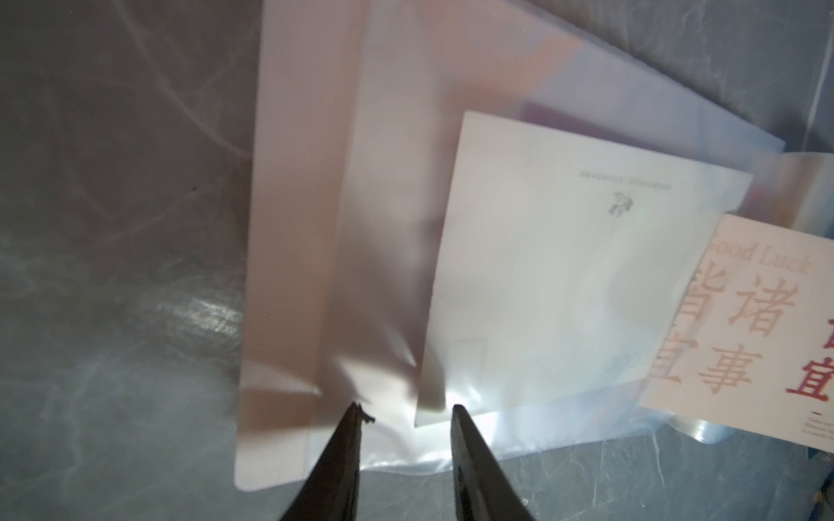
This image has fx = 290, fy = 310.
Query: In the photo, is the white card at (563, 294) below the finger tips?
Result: no
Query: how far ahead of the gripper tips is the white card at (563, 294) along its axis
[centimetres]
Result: 3.0
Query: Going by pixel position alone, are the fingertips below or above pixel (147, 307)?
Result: below
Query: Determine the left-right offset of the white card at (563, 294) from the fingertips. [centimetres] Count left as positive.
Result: -5.9
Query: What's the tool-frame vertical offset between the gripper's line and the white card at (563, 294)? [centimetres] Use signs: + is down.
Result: -2.6
